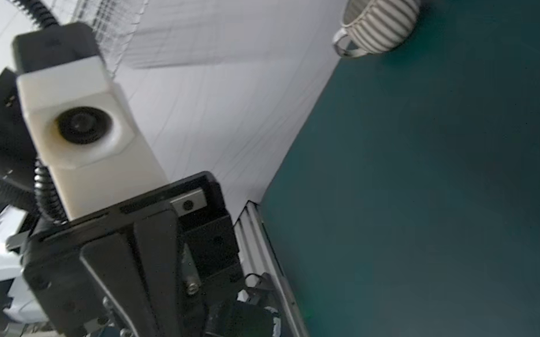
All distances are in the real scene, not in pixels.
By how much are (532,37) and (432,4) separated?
0.599 ft

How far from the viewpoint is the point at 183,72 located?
66.2 cm

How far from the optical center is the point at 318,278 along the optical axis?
0.500 meters

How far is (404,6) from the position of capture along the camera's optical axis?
1.746 ft

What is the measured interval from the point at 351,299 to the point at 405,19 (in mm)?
352

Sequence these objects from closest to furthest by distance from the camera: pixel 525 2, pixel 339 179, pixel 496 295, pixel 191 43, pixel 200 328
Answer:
pixel 200 328 → pixel 496 295 → pixel 525 2 → pixel 339 179 → pixel 191 43

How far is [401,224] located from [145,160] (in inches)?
12.12

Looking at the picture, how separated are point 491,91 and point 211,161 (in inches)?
18.65

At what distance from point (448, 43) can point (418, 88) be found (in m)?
0.057

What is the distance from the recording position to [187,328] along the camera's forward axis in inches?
6.35

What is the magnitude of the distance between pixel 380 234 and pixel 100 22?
19.32 inches

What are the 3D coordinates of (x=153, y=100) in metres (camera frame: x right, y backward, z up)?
(-0.198, -0.668, 0.106)

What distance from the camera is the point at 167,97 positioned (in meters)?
0.671

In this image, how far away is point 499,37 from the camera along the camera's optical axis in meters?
0.421

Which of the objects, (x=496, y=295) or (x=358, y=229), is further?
(x=358, y=229)

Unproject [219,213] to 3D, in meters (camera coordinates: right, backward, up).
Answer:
(-0.027, -0.210, -0.023)

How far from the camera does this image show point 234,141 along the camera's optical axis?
2.381 feet

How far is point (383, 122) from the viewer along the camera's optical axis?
0.522m

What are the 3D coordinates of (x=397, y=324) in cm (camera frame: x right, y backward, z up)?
(12.4, -37.0, -14.2)

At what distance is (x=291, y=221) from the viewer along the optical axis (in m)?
0.614

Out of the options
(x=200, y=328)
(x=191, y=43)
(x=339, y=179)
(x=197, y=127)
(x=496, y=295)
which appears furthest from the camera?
(x=197, y=127)

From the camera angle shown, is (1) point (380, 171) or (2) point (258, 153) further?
(2) point (258, 153)
